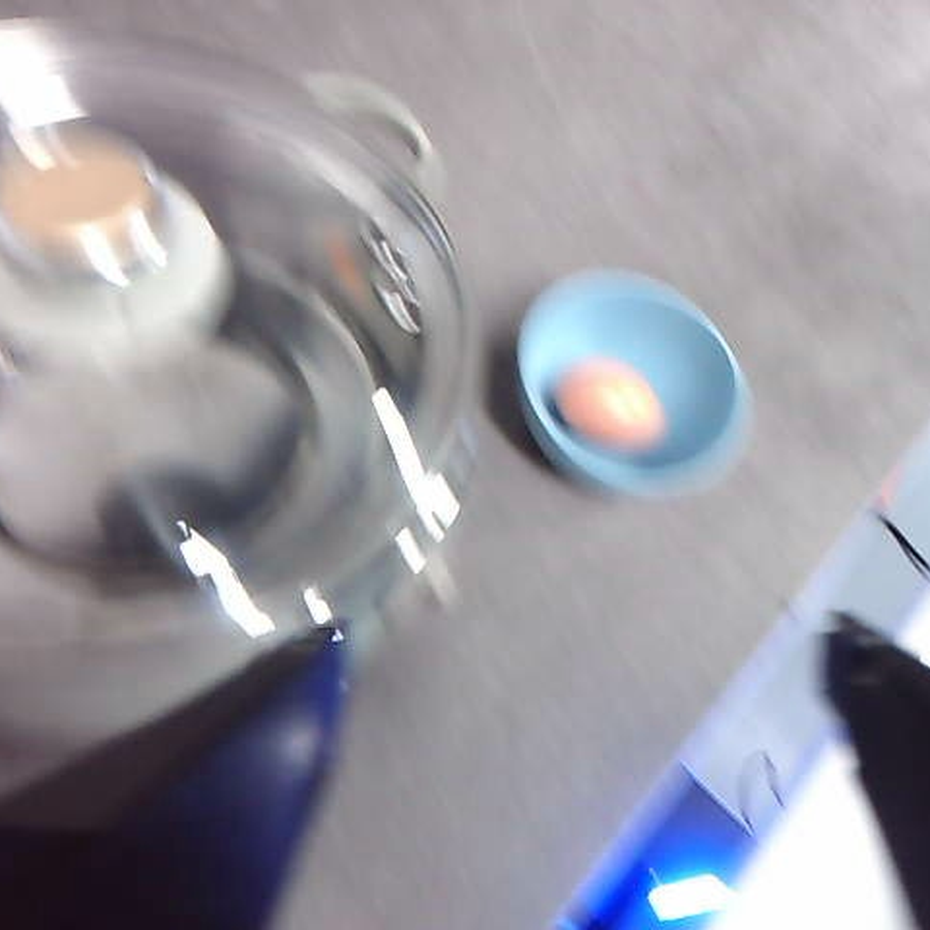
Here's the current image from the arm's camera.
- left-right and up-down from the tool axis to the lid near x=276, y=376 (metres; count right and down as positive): (-0.133, 0.025)
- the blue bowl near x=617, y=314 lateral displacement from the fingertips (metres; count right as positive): 0.017
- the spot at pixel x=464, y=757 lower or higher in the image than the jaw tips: lower
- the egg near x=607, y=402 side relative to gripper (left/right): right
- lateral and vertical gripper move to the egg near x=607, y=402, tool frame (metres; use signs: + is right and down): (0.011, 0.054)
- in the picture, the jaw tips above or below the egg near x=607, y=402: below
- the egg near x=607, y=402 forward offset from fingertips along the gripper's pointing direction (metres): 0.317
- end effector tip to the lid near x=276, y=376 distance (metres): 0.286
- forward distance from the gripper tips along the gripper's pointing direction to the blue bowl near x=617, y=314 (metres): 0.354
